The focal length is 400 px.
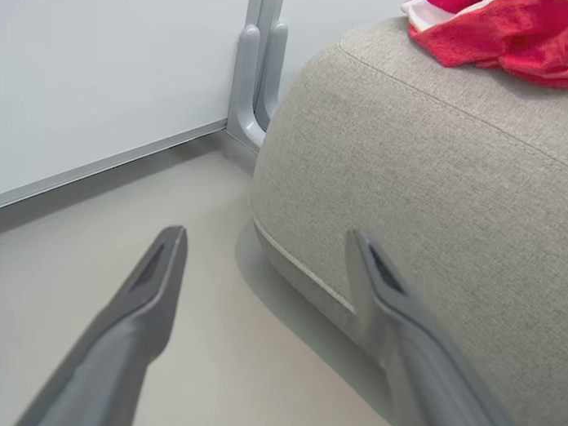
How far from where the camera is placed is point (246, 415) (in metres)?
0.41

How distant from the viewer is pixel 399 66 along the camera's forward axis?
0.34 meters

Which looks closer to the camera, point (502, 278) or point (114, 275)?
point (502, 278)

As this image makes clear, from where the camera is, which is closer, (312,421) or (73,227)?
(312,421)

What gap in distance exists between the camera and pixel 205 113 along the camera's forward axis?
643mm

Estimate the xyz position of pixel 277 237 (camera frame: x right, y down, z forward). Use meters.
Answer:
(-0.007, 0.027, 0.438)

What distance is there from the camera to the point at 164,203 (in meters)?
0.61

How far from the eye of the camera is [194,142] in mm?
748

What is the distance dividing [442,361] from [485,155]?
261 mm

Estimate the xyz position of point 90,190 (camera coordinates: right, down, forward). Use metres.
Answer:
(-0.296, -0.035, 0.589)

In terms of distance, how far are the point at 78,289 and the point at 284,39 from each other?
1.652 ft

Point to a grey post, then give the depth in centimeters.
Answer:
(258, 60), 66.6 centimeters

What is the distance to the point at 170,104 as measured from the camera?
576 mm

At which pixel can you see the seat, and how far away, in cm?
(548,248), 27.5 cm

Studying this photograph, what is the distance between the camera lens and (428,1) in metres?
0.35

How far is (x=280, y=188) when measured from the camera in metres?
0.41

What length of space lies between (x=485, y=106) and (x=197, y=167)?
493 mm

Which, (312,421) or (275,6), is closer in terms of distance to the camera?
(312,421)

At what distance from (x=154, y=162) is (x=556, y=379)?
1.979 feet
